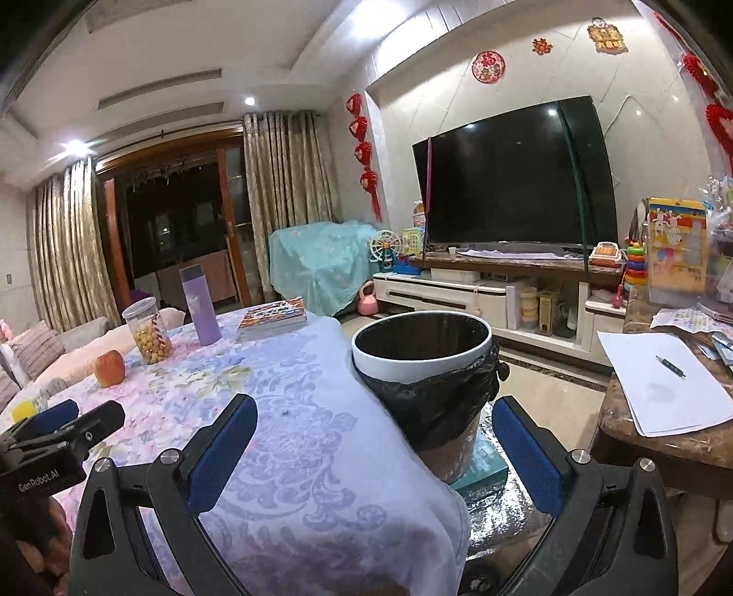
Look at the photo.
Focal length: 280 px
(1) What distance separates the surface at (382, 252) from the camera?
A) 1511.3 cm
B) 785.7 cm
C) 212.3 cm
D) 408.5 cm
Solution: C
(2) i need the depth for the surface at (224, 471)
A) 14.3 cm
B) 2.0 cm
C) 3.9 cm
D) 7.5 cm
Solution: D
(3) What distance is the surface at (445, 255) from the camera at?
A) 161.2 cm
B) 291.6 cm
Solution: A
